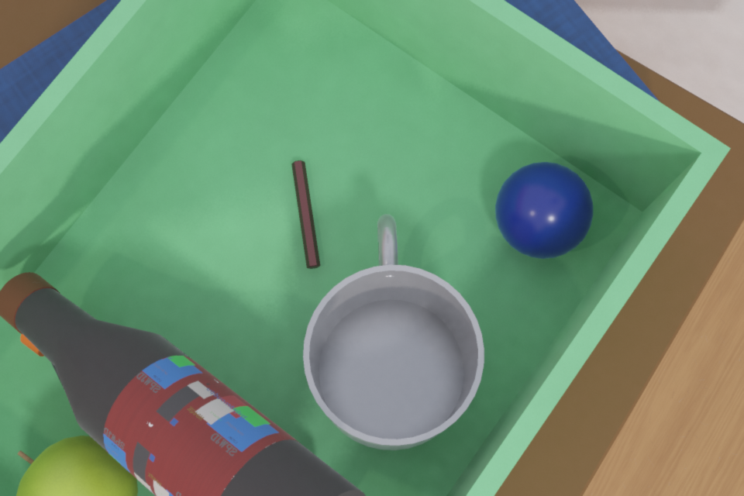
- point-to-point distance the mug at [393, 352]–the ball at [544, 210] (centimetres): 12.3
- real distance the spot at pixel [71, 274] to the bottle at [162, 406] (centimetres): 18.5
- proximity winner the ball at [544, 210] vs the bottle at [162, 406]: bottle
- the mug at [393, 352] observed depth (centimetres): 60.3
